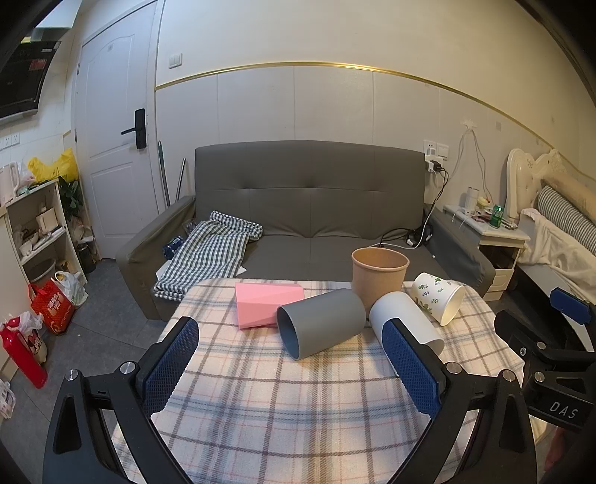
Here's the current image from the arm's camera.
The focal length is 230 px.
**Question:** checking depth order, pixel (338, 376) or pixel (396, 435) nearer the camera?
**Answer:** Pixel (396, 435).

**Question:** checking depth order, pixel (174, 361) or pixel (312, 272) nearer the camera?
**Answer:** Pixel (174, 361).

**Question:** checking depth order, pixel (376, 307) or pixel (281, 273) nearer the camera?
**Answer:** Pixel (376, 307).

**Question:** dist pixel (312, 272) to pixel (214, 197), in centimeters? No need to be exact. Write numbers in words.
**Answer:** Sixty-two centimetres.

